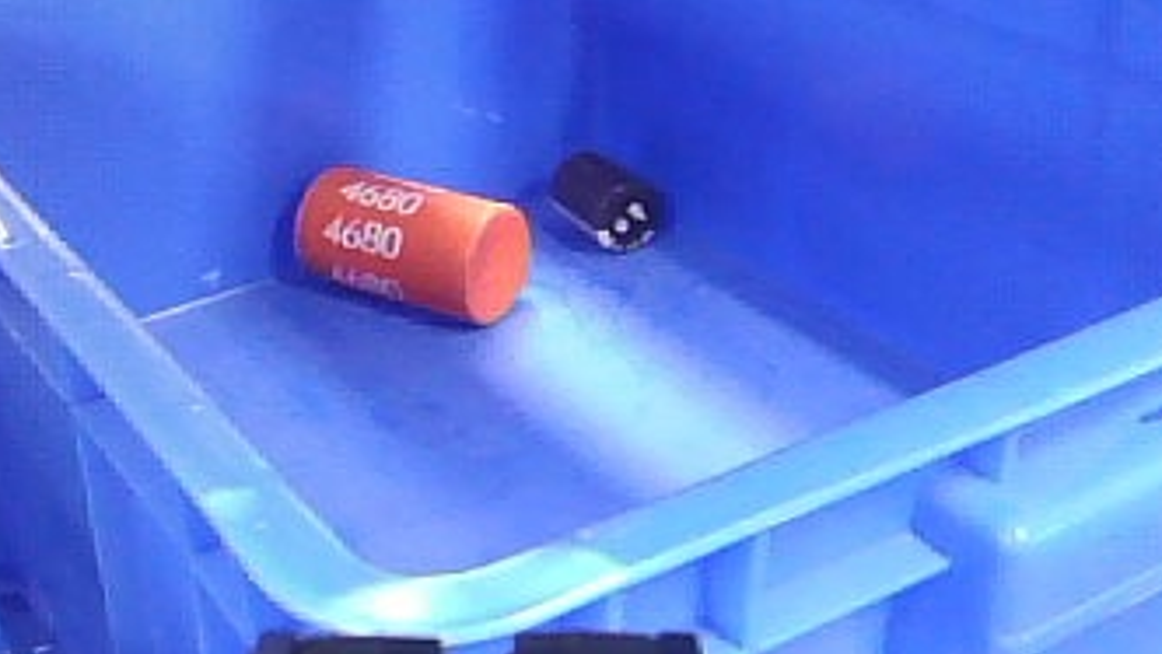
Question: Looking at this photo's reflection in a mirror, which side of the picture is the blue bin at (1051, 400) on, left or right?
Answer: left

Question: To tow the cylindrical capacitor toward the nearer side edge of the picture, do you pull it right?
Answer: no

